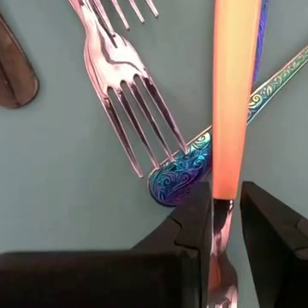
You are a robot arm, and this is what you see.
Question: Compute the depth of the iridescent fork at [207, 154] in camera coordinates. Use a full sentence.
Answer: The z-distance from the camera to the iridescent fork at [207, 154] is 128 millimeters.

Question: Can you tell if the silver fork at [113, 63] is more than 50 millimeters away from the camera?
Answer: yes

Question: How far is the orange-handled utensil at [233, 95] located from the silver fork at [113, 63]? Use a full sentence.
Answer: As the crow flies, the orange-handled utensil at [233, 95] to the silver fork at [113, 63] is 56 millimeters.

Question: From the camera's point of view, is the orange-handled utensil at [233, 95] more than 220 millimeters away?
Answer: no

Question: what is distance of the surface at [90, 85] to the camera
Use a full sentence.
Answer: In this image, the depth of the surface at [90, 85] is roughly 131 millimeters.

